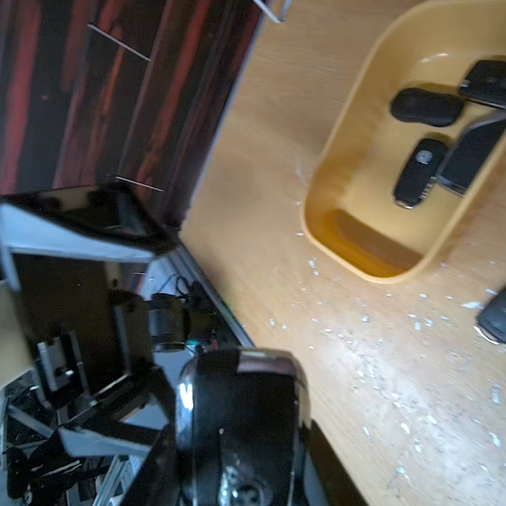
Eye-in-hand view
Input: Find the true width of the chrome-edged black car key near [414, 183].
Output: 3.2 cm.
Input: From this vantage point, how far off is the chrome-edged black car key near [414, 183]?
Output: 32.8 cm.
